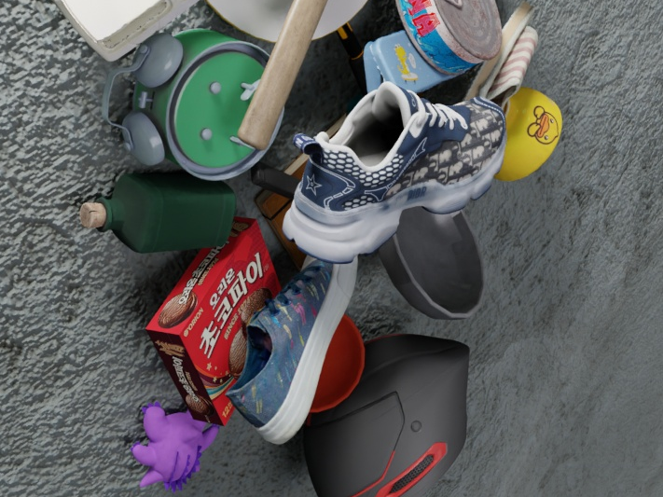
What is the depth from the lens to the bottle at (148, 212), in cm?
74.9
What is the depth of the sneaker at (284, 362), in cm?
85.6
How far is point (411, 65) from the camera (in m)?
0.859
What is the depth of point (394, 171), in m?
0.734
